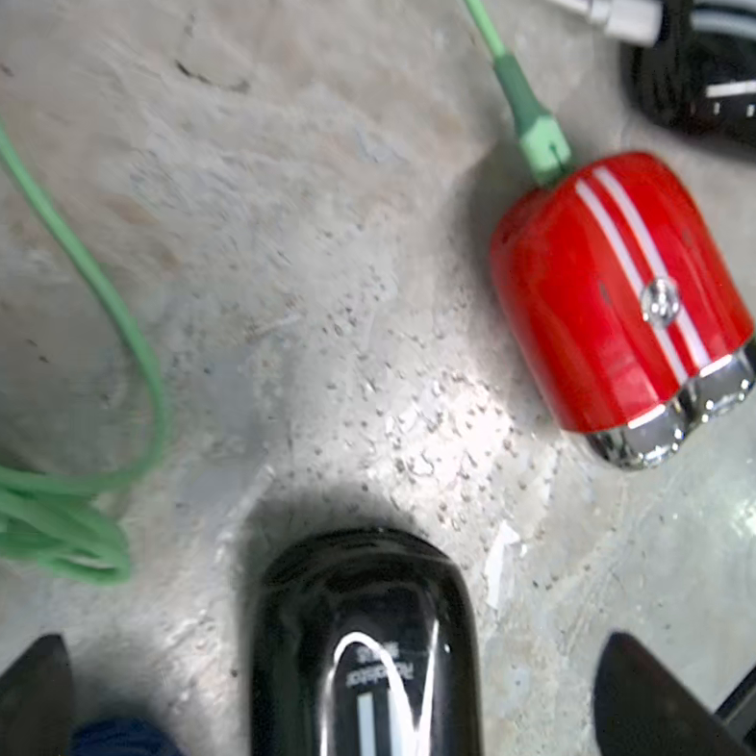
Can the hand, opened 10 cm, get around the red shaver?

Yes.

